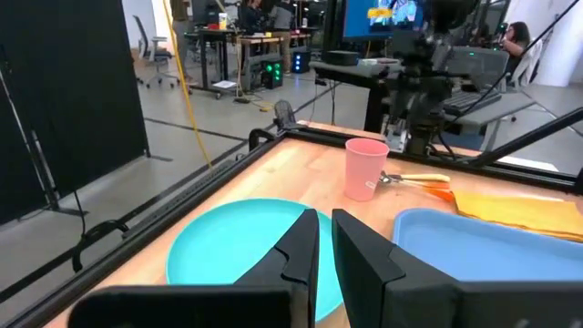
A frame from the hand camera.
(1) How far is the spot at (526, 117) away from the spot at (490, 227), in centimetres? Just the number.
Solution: 383.1
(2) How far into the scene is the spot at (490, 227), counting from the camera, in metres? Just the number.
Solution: 0.488
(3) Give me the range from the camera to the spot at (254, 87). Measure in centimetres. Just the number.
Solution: 482.3
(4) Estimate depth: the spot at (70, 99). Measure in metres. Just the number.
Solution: 1.929
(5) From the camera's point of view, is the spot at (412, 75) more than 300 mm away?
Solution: Yep.
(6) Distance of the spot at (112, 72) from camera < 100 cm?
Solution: Nope.
